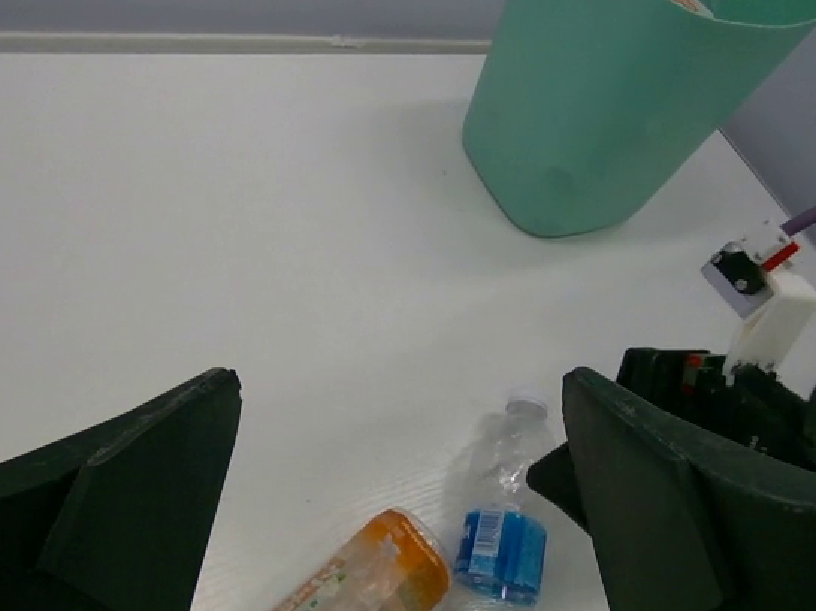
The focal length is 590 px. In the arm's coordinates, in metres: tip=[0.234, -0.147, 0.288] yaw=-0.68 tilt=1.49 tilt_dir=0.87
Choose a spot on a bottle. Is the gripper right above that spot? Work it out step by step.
Bottle: at (381, 583)
Where the gripper would land: (301, 575)
Offset right in the picture ~ 0.042 m
Offset up in the picture ~ -0.012 m
Picture right, in the arm's axes = (cos(yaw), sin(yaw)) = (cos(-0.68), sin(-0.68)) = (0.778, -0.629)
Picture up, in the arm's axes = (-sin(yaw), cos(yaw)) = (0.629, 0.778)
Move = offset right * picture right + offset up * picture up = 0.042 * (0.778, -0.629) + (-0.012) * (0.629, 0.778) = (0.025, -0.036) m
New position = tip + move = (0.234, -0.147) + (0.025, -0.036) = (0.259, -0.183) m
Length of the move = sqrt(0.025**2 + (-0.036)**2) = 0.044 m
Lined up (within 0.02 m)? 0.044 >= 0.02, so no
